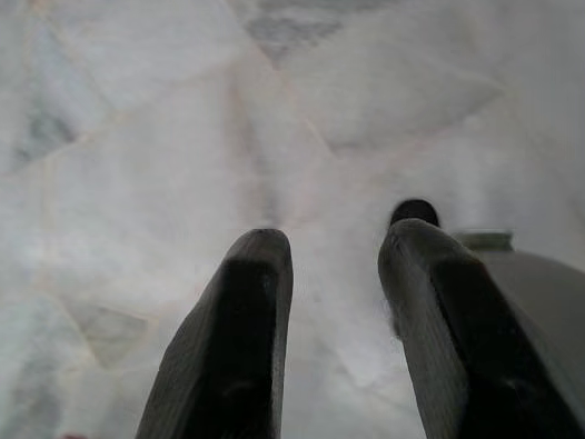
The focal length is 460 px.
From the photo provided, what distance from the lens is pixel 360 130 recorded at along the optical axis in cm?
64.9

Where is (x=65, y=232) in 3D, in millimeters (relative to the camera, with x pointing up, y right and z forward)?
(-21, -354, 718)

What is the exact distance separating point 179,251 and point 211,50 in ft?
1.00

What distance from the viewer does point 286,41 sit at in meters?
0.66

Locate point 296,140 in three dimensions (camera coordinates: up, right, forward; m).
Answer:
(0.115, 0.006, 0.662)

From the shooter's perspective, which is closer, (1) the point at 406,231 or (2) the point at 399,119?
(1) the point at 406,231

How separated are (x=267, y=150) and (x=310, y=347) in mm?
294

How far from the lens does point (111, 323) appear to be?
70.9 cm

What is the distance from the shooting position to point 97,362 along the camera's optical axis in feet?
2.35

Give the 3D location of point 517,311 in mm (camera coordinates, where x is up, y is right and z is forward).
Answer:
(-13, 33, 65)

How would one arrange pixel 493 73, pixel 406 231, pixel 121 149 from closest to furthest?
pixel 406 231, pixel 493 73, pixel 121 149

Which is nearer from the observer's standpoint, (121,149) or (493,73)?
(493,73)

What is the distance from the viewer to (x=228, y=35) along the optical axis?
2.212 ft

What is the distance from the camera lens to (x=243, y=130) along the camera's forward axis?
674 mm

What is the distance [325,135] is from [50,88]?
438 millimetres

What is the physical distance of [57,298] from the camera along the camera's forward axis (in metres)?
0.72

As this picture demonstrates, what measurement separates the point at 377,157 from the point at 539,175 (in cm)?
22.5

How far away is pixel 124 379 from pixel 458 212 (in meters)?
0.56

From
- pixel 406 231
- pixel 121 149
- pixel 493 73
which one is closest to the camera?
pixel 406 231

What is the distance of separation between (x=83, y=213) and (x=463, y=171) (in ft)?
1.87

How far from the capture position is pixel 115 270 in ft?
2.32

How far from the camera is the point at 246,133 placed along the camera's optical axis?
0.67m
